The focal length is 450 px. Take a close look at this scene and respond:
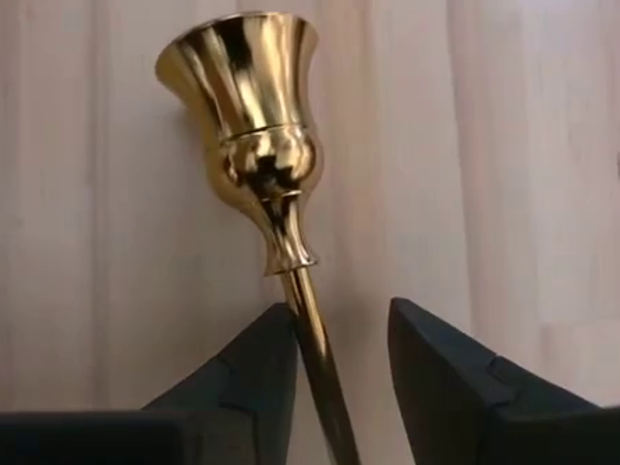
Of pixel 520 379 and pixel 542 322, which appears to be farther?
pixel 542 322

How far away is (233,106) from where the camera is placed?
0.259 ft

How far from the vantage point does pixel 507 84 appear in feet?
0.418

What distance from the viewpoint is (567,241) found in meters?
0.131

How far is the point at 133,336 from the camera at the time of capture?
99 mm

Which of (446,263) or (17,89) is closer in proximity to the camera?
(17,89)

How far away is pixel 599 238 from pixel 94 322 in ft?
0.456

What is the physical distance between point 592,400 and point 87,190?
0.484 feet

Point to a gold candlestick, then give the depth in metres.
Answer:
(264,155), 0.079 metres

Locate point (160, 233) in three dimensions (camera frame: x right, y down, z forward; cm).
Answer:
(-3.4, 0.0, 10.1)

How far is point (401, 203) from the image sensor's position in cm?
11.7

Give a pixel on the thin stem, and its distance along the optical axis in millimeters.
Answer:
(310, 329), 91 millimeters

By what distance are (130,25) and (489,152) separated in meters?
0.096

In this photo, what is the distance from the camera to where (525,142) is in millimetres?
128

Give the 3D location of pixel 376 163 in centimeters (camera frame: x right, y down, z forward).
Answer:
(1.7, -1.8, 11.6)

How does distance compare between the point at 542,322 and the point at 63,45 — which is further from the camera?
the point at 542,322

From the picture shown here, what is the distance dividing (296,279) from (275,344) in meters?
0.016

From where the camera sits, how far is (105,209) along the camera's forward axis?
0.099 meters

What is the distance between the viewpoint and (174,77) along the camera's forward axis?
0.082 meters
